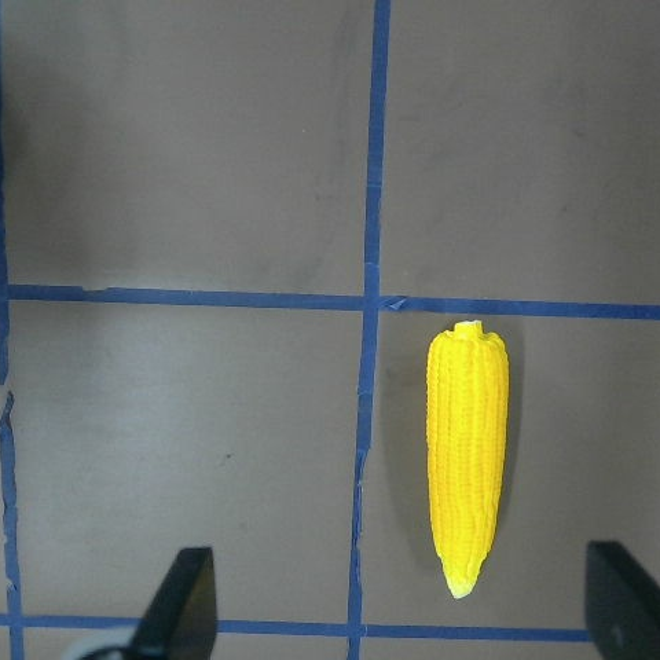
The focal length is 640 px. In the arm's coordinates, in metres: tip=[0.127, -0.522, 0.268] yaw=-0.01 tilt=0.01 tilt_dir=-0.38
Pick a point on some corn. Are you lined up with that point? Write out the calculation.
Corn: pixel (466, 367)
Going straight down, the gripper lands at: (365, 374)
Offset right in the picture ≈ 0.060 m
Offset up in the picture ≈ 0.011 m
Picture right, in the arm's axes = (cos(yaw), sin(yaw)) = (cos(-0.01), sin(-0.01)) = (1.000, -0.010)
Picture up, in the arm's axes = (-sin(yaw), cos(yaw)) = (0.010, 1.000)
Move = offset right × picture right + offset up × picture up = 0.060 × (1.000, -0.010) + 0.011 × (0.010, 1.000) = (0.060, 0.010) m
Goal = tip + move = (0.127, -0.522) + (0.060, 0.010) = (0.187, -0.512) m
Distance to move = √(0.060² + 0.010²) = 0.061 m
Lined up (within 0.02 m)? 0.061 ≥ 0.02, so no
